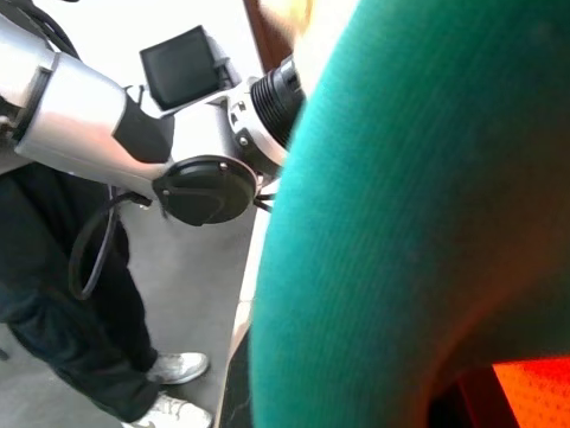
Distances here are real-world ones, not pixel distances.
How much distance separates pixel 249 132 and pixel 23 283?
0.74 m

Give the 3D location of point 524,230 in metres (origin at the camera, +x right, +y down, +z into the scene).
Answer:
(0.034, 0.002, 0.064)

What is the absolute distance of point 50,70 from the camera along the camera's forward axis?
0.27 meters

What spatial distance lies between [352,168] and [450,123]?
12 mm

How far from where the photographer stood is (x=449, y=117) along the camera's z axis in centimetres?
5.0

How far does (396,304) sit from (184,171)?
27.2 cm

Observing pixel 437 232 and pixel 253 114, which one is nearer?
pixel 437 232

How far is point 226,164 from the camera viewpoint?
1.028 feet

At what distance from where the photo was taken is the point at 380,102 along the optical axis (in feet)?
0.16

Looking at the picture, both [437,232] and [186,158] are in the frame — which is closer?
[437,232]

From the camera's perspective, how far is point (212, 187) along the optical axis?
0.32 m

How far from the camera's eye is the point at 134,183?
0.31m

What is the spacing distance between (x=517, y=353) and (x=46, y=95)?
274 millimetres

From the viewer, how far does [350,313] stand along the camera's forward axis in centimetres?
5.1

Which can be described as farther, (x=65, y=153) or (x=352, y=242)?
(x=65, y=153)

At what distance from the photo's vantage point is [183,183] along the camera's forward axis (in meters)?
0.31

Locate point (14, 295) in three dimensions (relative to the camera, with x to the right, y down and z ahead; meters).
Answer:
(-0.497, 0.151, 0.874)
